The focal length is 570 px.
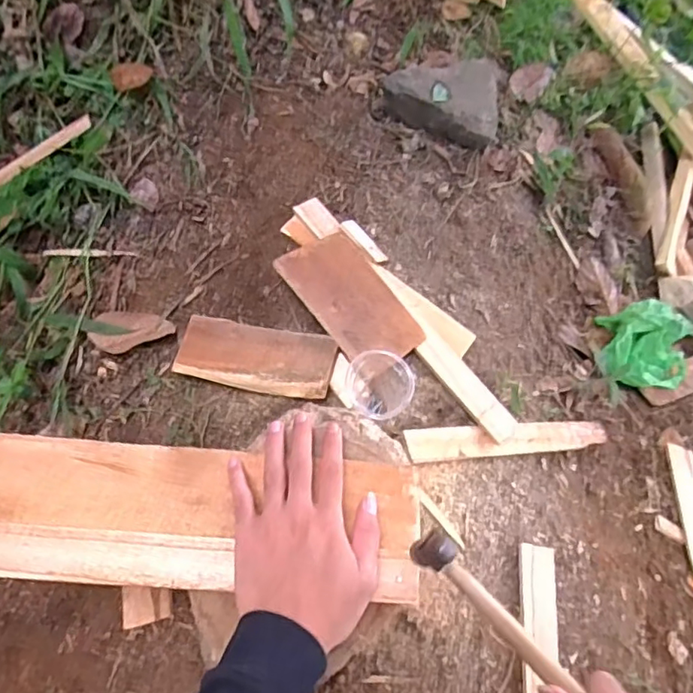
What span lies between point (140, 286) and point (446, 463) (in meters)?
0.445

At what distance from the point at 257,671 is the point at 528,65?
0.977 metres

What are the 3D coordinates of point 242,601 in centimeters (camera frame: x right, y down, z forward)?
(-7.5, 18.3, 41.0)

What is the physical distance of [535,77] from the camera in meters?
0.955

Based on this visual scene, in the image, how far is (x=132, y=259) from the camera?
29.65 inches

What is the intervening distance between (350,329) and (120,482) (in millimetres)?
319

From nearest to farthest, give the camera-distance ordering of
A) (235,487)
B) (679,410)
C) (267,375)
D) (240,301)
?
(235,487) < (267,375) < (240,301) < (679,410)

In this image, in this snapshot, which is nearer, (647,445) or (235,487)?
(235,487)

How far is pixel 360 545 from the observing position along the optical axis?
0.431m

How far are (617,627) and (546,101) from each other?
0.809m

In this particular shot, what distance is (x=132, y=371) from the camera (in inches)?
27.73

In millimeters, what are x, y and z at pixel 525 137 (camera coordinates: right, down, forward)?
(297, -346, 948)

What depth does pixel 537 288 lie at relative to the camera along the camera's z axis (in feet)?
2.895

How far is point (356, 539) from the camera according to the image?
0.437 meters

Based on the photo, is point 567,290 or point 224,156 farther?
point 567,290

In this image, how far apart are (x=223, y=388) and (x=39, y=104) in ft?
1.647

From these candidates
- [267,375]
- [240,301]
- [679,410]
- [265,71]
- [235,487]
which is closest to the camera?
[235,487]

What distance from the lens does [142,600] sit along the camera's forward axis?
1.876 feet

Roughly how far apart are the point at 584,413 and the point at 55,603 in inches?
28.12

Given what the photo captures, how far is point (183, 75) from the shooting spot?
0.810m

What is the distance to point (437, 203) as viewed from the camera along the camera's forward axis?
827mm

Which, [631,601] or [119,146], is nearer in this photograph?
[631,601]

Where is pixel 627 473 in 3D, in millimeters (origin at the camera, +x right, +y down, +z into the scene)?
(421, 190, 857)
